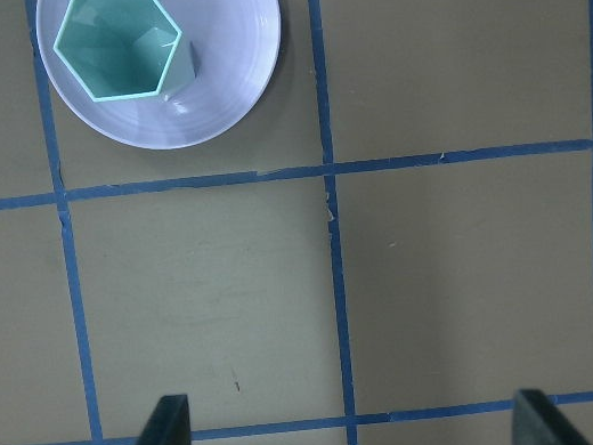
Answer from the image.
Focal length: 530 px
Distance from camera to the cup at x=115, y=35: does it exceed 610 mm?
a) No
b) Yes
a)
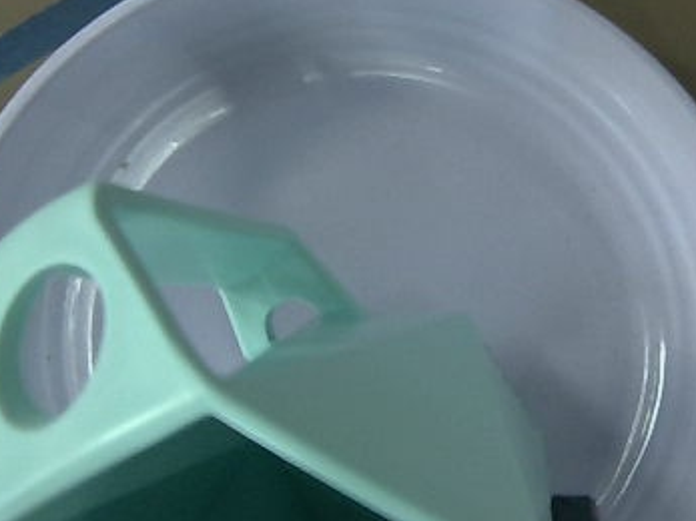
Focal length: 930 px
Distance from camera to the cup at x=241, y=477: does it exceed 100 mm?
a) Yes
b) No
a)
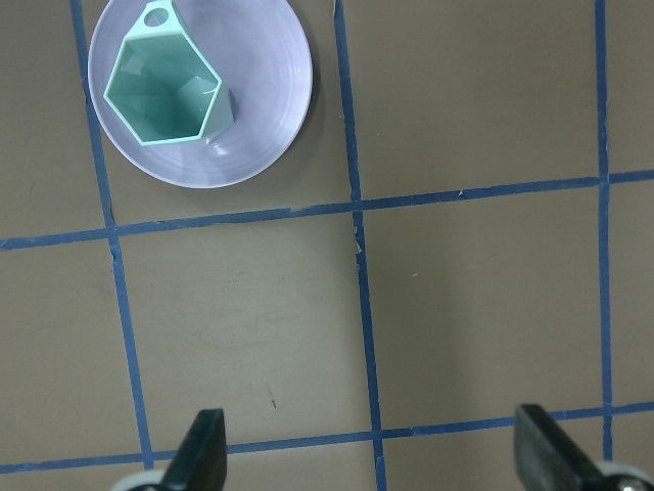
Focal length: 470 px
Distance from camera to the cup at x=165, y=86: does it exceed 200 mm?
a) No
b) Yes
b)
